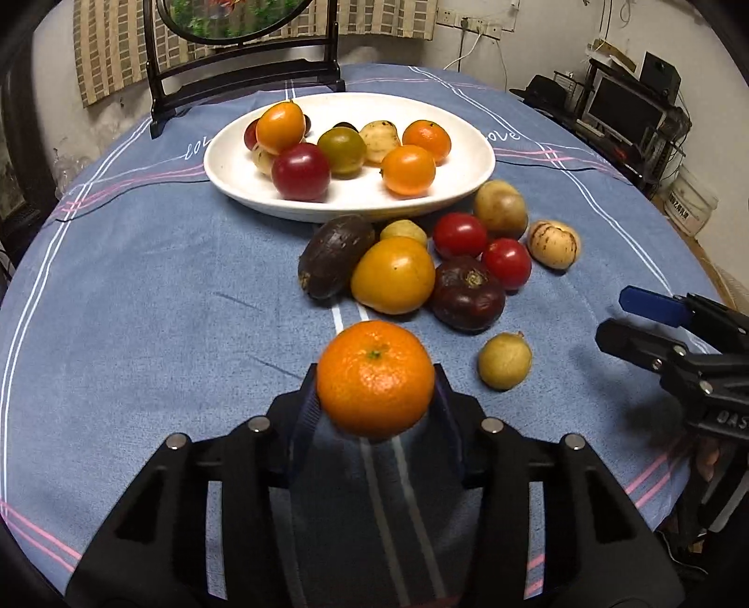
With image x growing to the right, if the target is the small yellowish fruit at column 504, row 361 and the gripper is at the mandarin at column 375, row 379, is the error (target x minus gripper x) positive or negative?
positive
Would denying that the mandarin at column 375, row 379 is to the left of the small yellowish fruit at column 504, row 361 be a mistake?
yes
